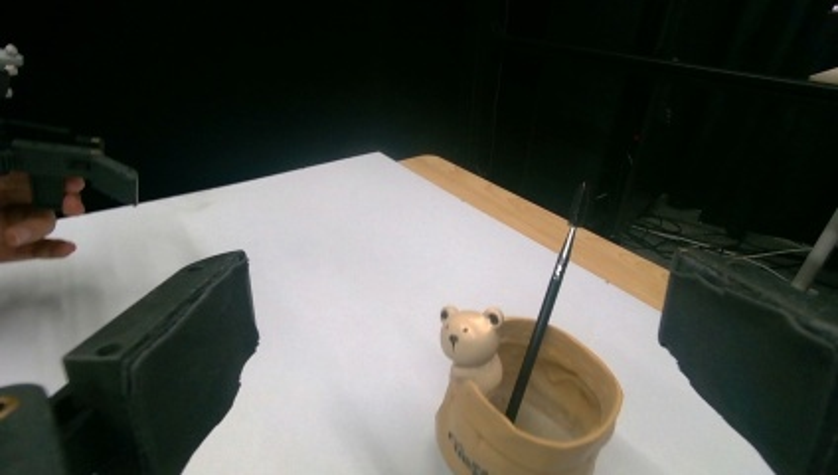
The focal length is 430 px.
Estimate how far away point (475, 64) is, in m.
1.301
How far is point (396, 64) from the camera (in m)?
1.054
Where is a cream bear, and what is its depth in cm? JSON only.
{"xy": [469, 341], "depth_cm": 19.1}
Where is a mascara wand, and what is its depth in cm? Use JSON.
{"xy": [518, 388], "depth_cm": 18.9}
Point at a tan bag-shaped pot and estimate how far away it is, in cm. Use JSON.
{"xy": [469, 424], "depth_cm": 20.1}
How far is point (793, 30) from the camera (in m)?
1.491
